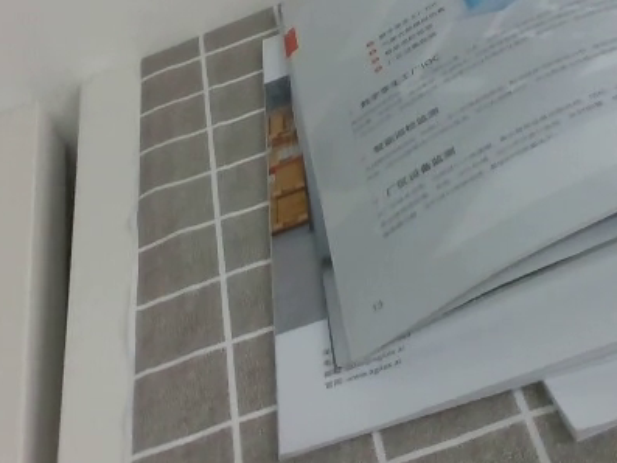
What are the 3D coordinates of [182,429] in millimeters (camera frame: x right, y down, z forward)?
(-44, 69, 331)

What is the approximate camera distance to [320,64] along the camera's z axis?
0.462 metres

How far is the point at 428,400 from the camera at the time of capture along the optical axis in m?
0.299

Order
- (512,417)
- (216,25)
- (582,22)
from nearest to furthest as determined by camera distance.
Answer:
(512,417), (582,22), (216,25)

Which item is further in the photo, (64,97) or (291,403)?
(64,97)

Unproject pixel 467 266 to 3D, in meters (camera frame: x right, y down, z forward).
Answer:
(0.054, 0.012, 0.320)

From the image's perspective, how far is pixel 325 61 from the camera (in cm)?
46.0

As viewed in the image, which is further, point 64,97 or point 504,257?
point 64,97

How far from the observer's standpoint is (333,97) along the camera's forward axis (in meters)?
0.435

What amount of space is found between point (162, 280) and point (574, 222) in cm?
17.7

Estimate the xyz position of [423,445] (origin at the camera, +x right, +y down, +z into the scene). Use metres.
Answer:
(0.035, 0.066, 0.288)

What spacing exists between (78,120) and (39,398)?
0.769ft

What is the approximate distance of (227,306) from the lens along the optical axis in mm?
370

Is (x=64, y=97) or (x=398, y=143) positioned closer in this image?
(x=398, y=143)

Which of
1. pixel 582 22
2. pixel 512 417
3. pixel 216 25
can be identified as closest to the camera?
pixel 512 417

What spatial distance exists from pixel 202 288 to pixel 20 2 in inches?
9.15

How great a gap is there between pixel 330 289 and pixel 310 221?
4.6cm

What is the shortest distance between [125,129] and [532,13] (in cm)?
22.6

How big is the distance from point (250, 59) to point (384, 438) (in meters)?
0.273

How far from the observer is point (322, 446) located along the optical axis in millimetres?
302

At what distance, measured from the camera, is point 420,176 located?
0.357 m

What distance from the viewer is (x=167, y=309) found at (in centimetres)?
38.2

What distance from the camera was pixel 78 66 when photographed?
556 millimetres
